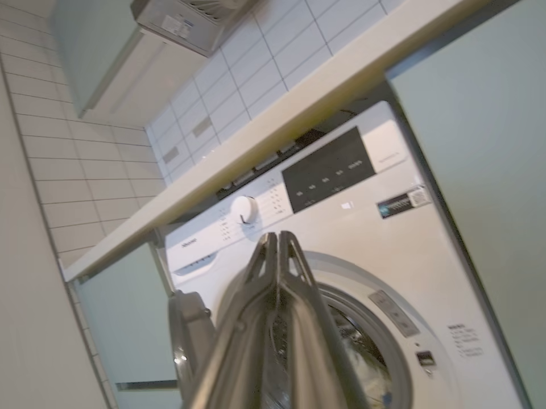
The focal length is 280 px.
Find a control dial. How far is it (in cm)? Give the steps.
Position in the image: (245, 203)
Opposite edges: (244, 196), (244, 224)
Size in the image = 224 - 196 = 28 px
Physical size ≈ 5.7 cm
Distance from the camera = focal length × physical size / size in the image = 280 × 5.7 / 28 = 57.0 cm
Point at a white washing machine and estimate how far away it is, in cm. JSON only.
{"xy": [343, 195], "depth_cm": 43.6}
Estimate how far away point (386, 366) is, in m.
0.415
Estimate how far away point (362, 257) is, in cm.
41.0
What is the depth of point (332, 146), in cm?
45.2
